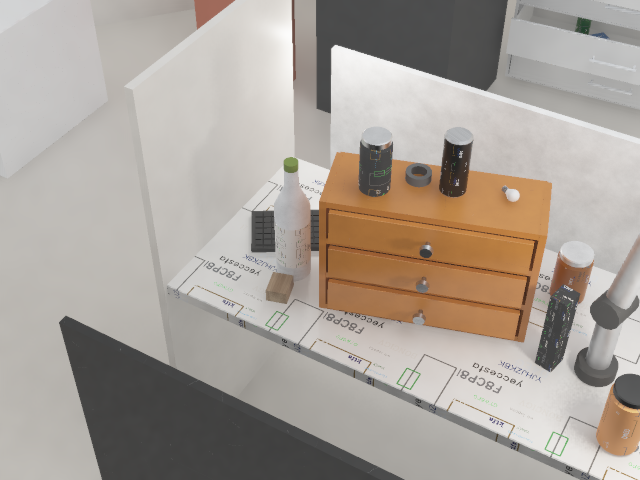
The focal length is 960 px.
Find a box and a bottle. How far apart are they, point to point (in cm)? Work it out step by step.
Box: at (557, 327), depth ≈ 182.4 cm
Bottle: at (292, 225), depth ≈ 198.1 cm
Offset in the image plane ≈ 54.4 cm
Depth offset = 198.1 - 182.4 = 15.7 cm
Straight-line distance = √(offset in the image plane² + depth offset²) = √(54.4² + 15.7²) = 56.6 cm
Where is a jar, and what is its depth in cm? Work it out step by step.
Location: (573, 268)
Edge pixels: (555, 266), (589, 275)
Apparent size = √((589 - 555)² + (275 - 266)²) = 35 px
Physical size ≈ 7.0 cm
Distance from the camera = focal length · physical size / apparent size = 960 · 7.0 / 35 = 192.0 cm
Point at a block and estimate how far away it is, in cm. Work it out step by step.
Location: (279, 287)
Edge pixels: (277, 301), (282, 274)
Apparent size = √((282 - 277)² + (301 - 274)²) = 27 px
Physical size ≈ 6.0 cm
Distance from the camera = focal length · physical size / apparent size = 960 · 6.0 / 27 = 213.3 cm
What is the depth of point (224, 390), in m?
2.552
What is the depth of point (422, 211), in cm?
181.3
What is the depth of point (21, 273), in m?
2.996
